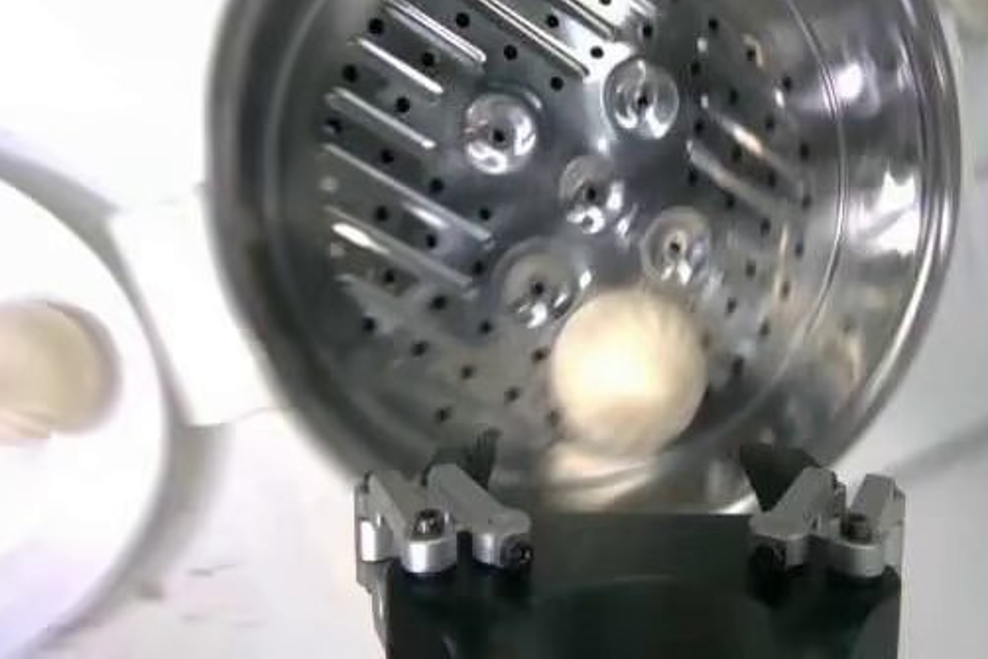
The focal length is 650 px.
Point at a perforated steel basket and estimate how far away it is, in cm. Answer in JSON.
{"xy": [532, 119], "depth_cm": 30.0}
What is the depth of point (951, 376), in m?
0.591
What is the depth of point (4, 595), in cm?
38.6
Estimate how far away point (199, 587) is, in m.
0.426
